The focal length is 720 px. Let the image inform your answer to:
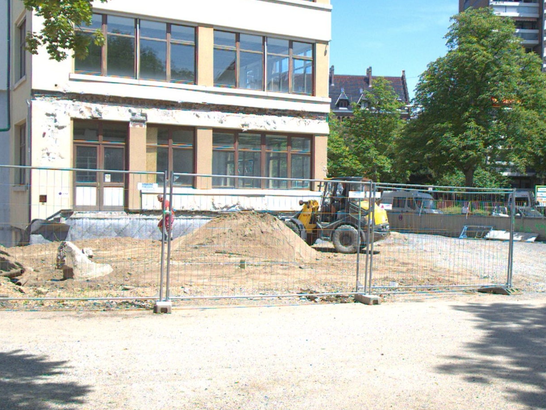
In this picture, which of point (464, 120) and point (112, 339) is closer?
point (112, 339)

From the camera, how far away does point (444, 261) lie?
2173 centimetres

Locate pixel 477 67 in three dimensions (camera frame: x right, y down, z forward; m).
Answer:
(12.07, -7.73, 41.94)

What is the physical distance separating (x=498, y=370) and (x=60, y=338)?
5150 millimetres

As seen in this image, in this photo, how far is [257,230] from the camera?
72.5 ft

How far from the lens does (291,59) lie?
33.6 m

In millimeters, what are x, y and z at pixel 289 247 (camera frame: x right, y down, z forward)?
(510, 1215, 21673)

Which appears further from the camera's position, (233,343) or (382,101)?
(382,101)

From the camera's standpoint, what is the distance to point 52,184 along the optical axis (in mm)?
28731

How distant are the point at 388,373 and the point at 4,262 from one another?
39.4 ft

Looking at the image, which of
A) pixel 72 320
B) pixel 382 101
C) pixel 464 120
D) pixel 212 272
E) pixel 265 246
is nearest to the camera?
pixel 72 320

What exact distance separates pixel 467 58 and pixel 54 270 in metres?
31.8

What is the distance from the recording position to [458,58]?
137 ft

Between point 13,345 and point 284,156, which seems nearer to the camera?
point 13,345

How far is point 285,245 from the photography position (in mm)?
21769

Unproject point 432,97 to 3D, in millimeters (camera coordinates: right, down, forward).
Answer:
(9628, -6200, 43081)

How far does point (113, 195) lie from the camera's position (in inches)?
1183

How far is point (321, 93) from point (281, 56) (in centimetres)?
467

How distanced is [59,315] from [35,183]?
19.0 metres

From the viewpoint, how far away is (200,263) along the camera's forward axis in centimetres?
1868

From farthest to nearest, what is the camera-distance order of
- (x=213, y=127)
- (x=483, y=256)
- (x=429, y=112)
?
(x=429, y=112) → (x=213, y=127) → (x=483, y=256)

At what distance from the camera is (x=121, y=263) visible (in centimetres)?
1900

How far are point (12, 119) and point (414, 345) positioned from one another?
28536 mm
